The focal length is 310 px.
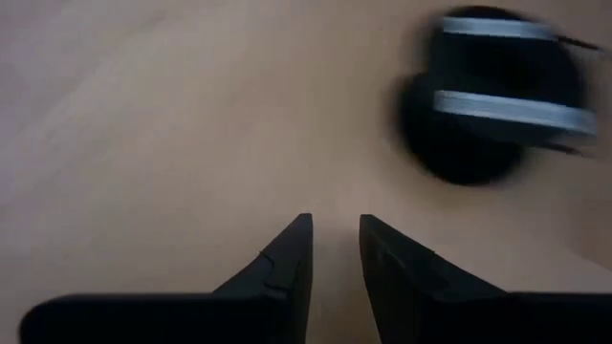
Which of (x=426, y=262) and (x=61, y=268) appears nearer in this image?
(x=426, y=262)

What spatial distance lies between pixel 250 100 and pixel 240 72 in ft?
0.06

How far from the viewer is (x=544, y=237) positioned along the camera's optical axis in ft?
0.39

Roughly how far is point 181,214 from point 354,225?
6.4cm

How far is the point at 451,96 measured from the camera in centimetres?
10.4

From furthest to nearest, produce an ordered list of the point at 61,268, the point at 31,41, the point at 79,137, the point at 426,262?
the point at 31,41 > the point at 79,137 > the point at 61,268 > the point at 426,262

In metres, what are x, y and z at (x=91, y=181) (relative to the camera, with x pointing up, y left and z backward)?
(-0.002, 0.083, -0.117)

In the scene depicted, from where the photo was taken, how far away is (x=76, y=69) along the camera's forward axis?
0.14 m

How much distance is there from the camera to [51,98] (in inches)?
5.24

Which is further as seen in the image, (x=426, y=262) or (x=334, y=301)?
(x=334, y=301)

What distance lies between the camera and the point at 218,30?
0.16 meters

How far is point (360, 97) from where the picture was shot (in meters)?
0.14

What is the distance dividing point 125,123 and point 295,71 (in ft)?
0.26

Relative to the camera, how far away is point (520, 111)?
4.03 inches

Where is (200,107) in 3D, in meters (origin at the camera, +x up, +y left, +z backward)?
(0.029, 0.047, -0.136)

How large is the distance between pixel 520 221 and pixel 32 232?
18.0 cm

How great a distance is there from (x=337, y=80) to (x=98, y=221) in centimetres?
11.4

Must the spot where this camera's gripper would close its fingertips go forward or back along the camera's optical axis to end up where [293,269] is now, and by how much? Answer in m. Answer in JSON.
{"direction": "back", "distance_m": 0.043}

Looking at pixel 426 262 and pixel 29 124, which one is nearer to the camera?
pixel 426 262

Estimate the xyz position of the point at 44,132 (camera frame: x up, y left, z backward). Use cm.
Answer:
(1.7, 10.8, -12.6)

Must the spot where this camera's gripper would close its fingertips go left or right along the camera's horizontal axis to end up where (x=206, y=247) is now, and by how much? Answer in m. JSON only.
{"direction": "left", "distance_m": 0.046}

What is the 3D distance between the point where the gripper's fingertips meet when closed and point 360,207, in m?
0.01

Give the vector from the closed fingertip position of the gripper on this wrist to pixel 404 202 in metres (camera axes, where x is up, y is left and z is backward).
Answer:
(0.008, -0.028, -0.012)

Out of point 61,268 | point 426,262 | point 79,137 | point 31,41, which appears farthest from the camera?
point 31,41

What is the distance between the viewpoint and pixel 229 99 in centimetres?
13.8

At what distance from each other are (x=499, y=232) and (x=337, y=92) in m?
0.09

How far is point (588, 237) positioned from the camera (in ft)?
0.39
